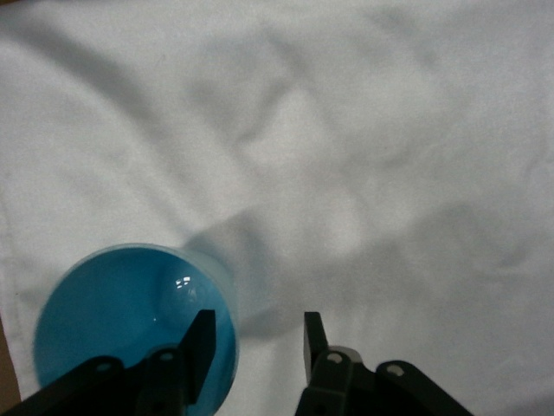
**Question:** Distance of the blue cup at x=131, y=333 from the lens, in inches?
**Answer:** 7.1 inches

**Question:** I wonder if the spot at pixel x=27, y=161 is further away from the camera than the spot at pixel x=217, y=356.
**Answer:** yes

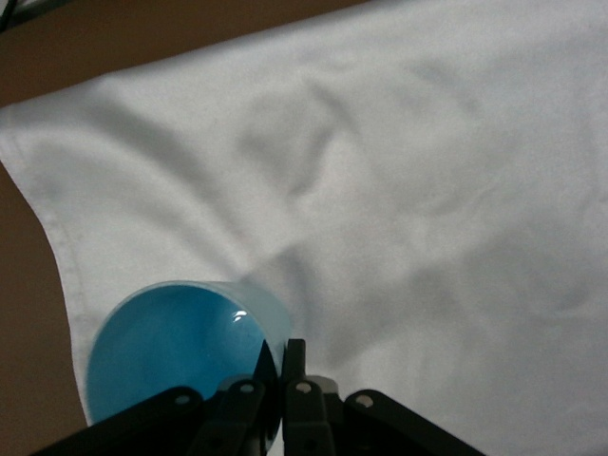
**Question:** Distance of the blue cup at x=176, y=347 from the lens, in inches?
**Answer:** 7.7 inches

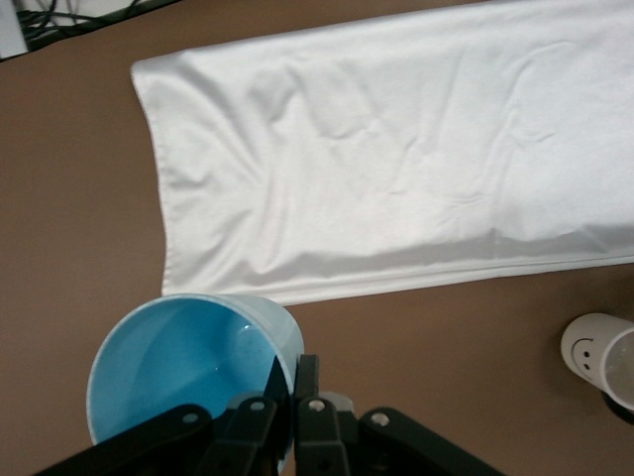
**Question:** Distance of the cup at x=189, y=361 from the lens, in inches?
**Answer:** 7.8 inches

